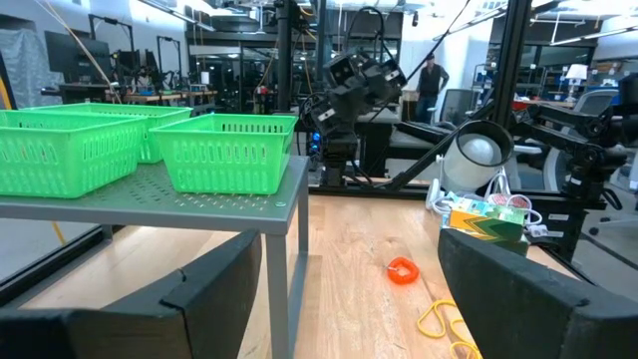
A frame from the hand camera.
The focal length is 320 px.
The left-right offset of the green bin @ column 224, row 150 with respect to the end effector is 9 centimetres to the left.
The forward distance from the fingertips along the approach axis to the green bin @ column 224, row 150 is 17 centimetres.
